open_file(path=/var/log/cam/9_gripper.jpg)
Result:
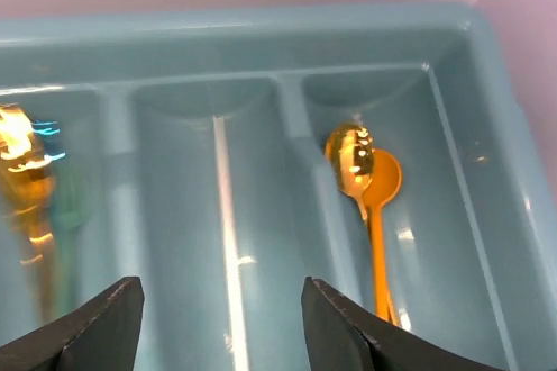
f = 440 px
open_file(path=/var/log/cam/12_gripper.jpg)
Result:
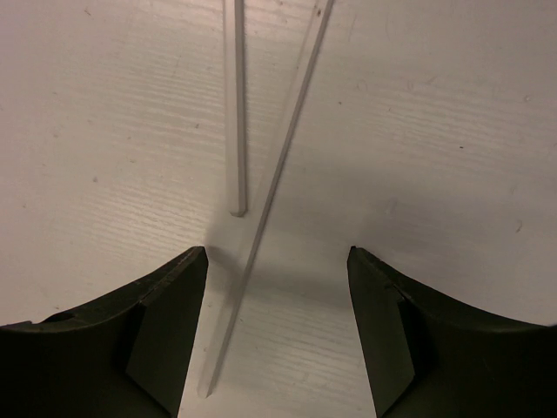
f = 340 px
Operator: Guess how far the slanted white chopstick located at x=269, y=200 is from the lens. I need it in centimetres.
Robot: about 14.6 centimetres
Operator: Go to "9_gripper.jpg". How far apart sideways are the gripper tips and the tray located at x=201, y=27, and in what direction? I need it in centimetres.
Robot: left 1.3 centimetres
